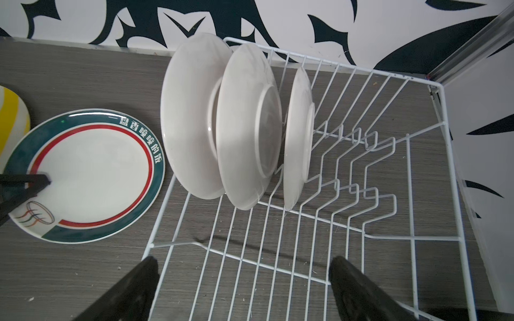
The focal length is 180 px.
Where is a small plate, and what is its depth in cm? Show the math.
Location: (97, 152)
Edges: (78, 110), (93, 240)
Apparent span = √((93 - 78)² + (240 - 110)²) = 131 px
Actual span ≈ 21.7 cm
Distance = focal length × actual span / apparent span = 180 × 21.7 / 131 = 29.8 cm
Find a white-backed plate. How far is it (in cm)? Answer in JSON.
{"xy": [200, 58], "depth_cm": 18.9}
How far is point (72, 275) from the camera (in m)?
0.275
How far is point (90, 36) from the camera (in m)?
0.434
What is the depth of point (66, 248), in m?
0.288
